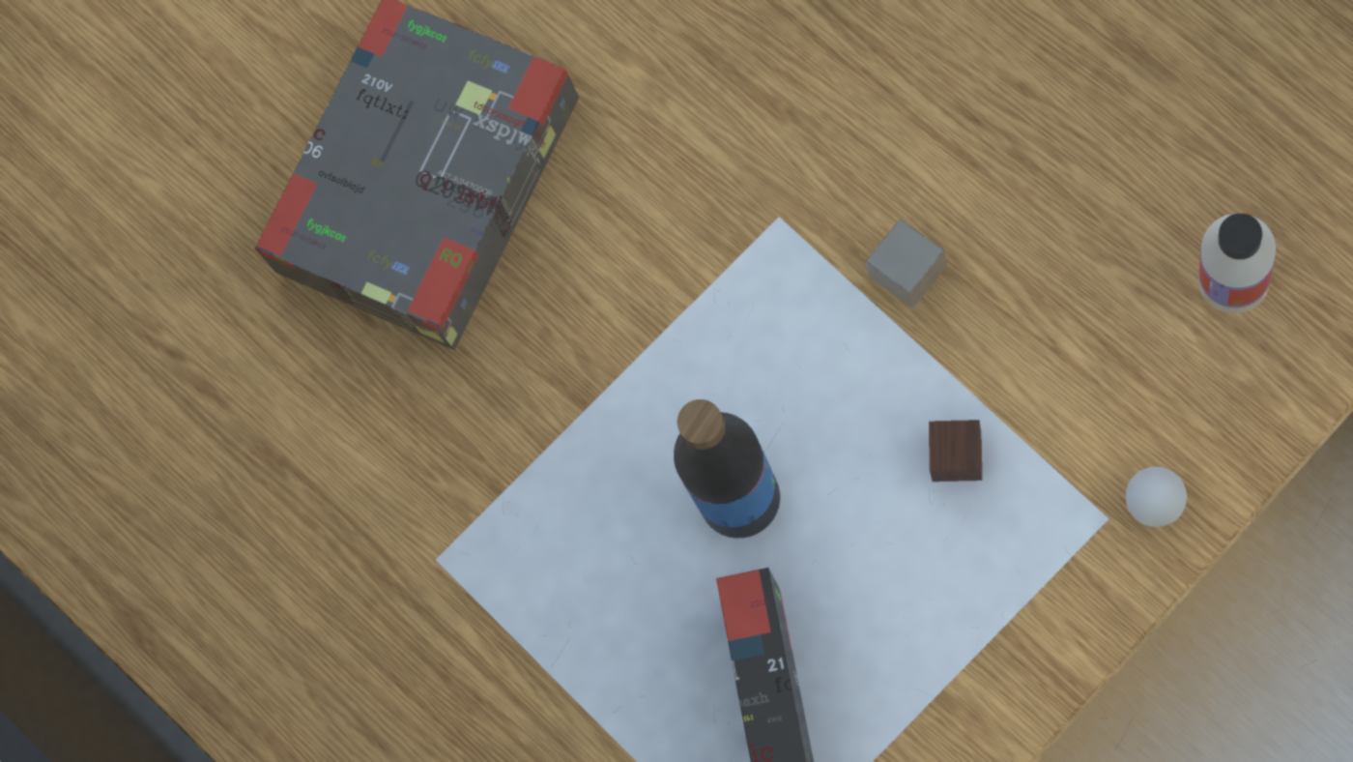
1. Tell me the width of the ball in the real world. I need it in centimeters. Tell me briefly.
Roughly 4 cm.
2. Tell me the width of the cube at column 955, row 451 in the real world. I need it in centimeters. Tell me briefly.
Roughly 4 cm.
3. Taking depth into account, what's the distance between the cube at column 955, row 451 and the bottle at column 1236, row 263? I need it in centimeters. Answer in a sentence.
I'd say 24 cm.
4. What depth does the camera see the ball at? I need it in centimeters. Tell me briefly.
Somewhere near 216 cm.
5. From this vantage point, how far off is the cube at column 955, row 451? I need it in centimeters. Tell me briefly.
Around 219 cm.
